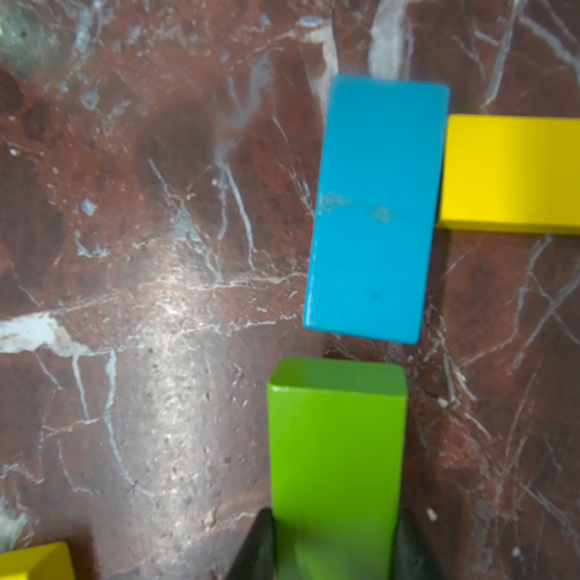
In which lateral direction, left or right, does the yellow block @ 533,175 sit relative to the gripper?
=> Right.
The distance from the gripper fingertips to the lime green block @ 335,403 is what, in meters?
=> Approx. 0.038 meters.
What is the two-direction offset between the gripper axis and the light-blue block @ 386,120, in meters?
=> Right by 0.012 meters; up by 0.087 meters.
Where is the yellow block @ 533,175 vertically relative to where my hand is pointing, in the wrist camera image, in meters?
=> Up by 0.075 meters.
